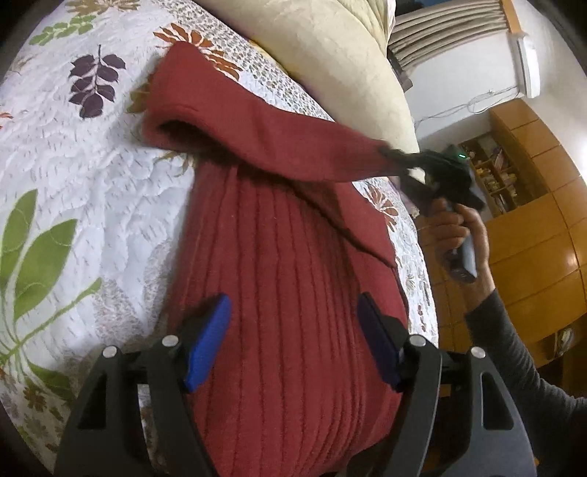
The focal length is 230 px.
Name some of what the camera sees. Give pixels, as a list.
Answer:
- pillow [330, 47]
- sweater [285, 279]
- bedspread [92, 183]

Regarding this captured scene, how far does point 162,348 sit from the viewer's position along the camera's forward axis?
6.7 centimetres

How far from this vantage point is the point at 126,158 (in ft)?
0.347

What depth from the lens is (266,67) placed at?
15.00 inches

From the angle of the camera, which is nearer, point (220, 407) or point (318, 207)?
point (220, 407)

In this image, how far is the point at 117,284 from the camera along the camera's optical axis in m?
0.084

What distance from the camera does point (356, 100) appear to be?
0.554 metres

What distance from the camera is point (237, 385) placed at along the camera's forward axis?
0.107 m

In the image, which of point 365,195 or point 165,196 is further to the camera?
point 365,195

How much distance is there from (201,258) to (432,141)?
2.914 metres

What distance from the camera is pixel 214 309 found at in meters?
0.099

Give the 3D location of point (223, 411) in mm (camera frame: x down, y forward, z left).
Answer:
(92, 92, 38)

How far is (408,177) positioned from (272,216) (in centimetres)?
21.9

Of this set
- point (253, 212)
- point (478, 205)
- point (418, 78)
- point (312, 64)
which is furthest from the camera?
point (418, 78)

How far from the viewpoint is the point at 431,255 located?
178.5 centimetres

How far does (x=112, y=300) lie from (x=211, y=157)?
0.421 feet

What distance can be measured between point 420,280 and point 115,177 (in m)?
0.830

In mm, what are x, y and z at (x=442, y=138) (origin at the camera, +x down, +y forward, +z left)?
(-1245, 2095, -1796)
